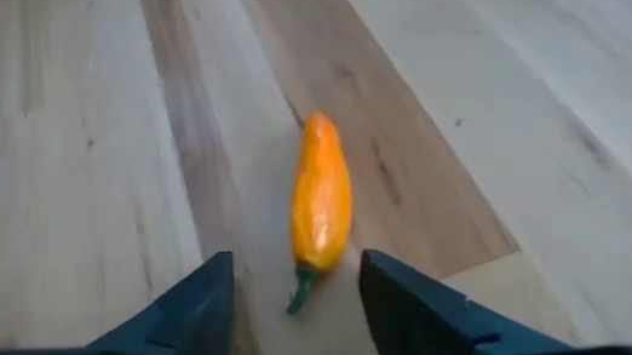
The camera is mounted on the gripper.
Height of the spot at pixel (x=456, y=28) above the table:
0.0 cm.
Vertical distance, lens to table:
11.0 cm.
